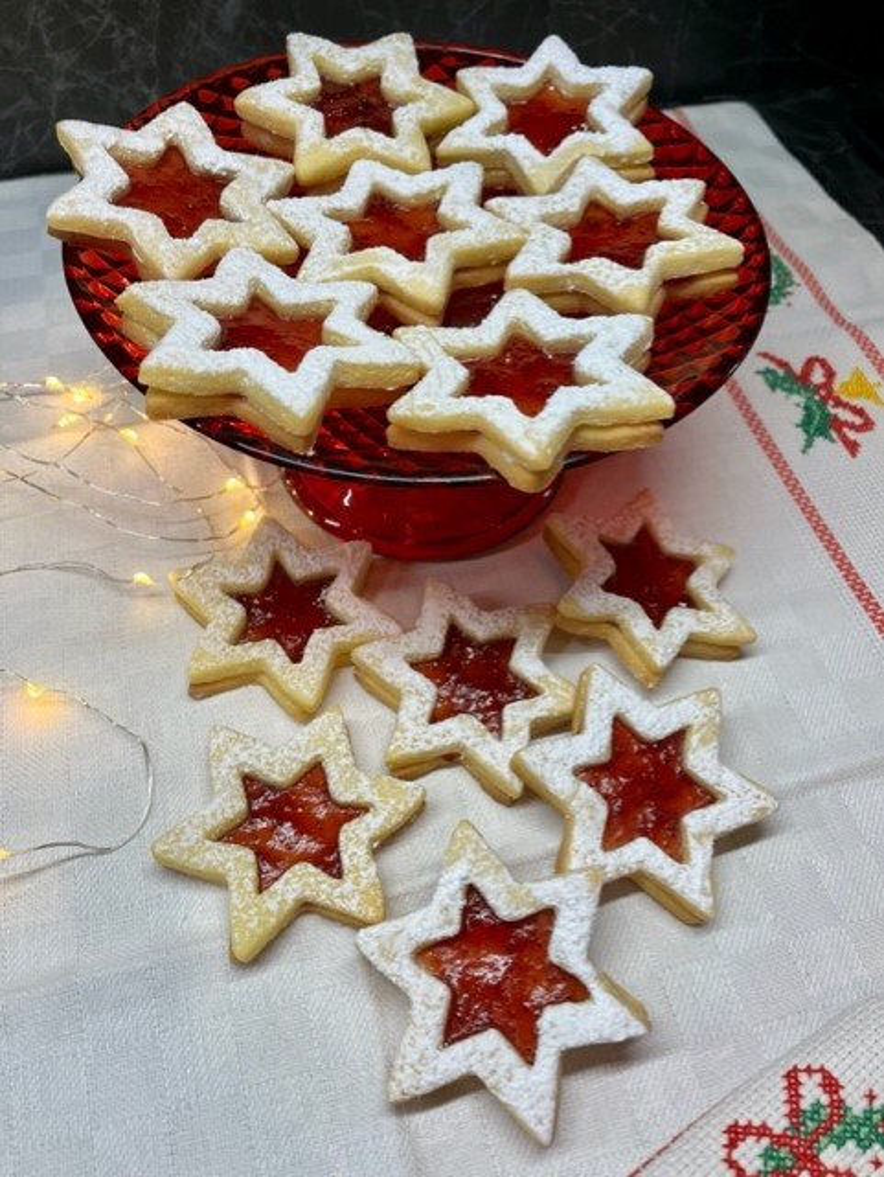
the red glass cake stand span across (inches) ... 7.0
